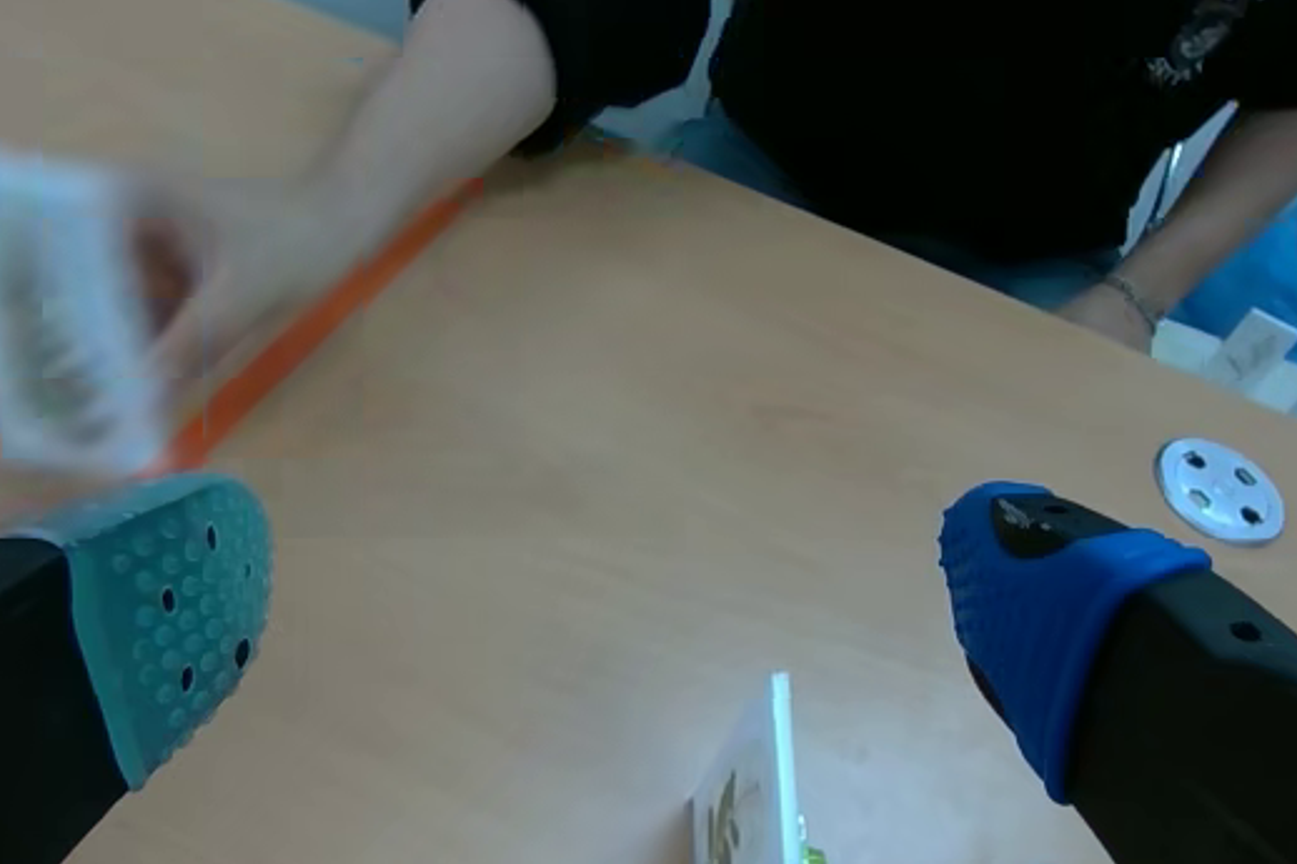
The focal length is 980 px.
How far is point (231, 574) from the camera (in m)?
0.12
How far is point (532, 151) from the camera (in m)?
0.61
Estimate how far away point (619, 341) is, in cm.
53.4
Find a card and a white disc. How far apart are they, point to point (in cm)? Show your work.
Card: at (742, 810), depth ≈ 31.8 cm
White disc: at (1220, 492), depth ≈ 56.5 cm
Gap across the image ≈ 30.7 cm
Depth gap = 56.5 − 31.8 = 24.7 cm
Straight-line distance = √(gap across the image² + depth gap²) = √(30.7² + 24.7²) = 39.4 cm
